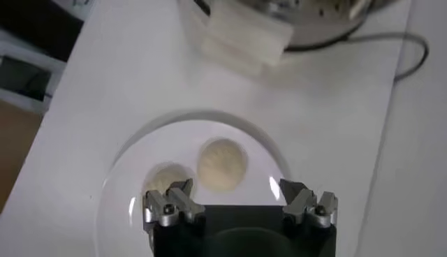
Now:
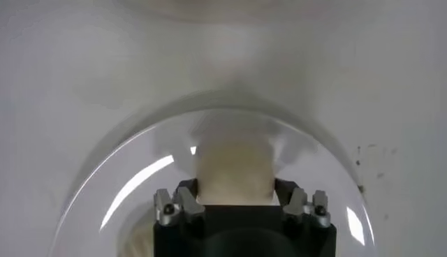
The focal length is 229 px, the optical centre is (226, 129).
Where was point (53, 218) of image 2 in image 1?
[113, 159]
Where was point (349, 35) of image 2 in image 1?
[324, 88]
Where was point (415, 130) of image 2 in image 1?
[355, 159]
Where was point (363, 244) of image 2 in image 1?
hidden
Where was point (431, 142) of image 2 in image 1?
[364, 169]
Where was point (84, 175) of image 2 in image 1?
[138, 137]
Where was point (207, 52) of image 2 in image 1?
[232, 79]
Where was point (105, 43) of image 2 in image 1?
[170, 60]
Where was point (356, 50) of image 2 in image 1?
[326, 99]
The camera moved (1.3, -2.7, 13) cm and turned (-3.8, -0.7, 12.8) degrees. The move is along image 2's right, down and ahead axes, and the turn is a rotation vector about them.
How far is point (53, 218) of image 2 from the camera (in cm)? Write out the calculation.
Same point in image 1: (113, 159)
Lens distortion: small
With the camera's turn undone = (113, 159) rotated by (3.8, 0.7, -12.8) degrees = (125, 167)
Shift in x = 125 − 53 = 72 px
Pixels from centre = 125 − 226 = -101 px
Depth = (focal length × move right − pixels from centre × move ahead) / shift = (229 × 1.3 − (-101) × 13) / 72 = (297.7 − (-1313)) / 72 = 1610.7 / 72 = 22.4 cm
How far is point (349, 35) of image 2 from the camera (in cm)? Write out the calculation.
Same point in image 1: (324, 88)
Lens distortion: small
With the camera's turn undone = (324, 88) rotated by (3.8, 0.7, -12.8) degrees = (316, 50)
Shift in x = 316 − 349 = -33 px
Pixels from centre = 316 − 226 = 90 px
Depth = (focal length × move right − pixels from centre × move ahead) / shift = (229 × 1.3 − 90 × 13) / (-33) = (297.7 − 1170) / (-33) = -872.3 / (-33) = 26.4 cm
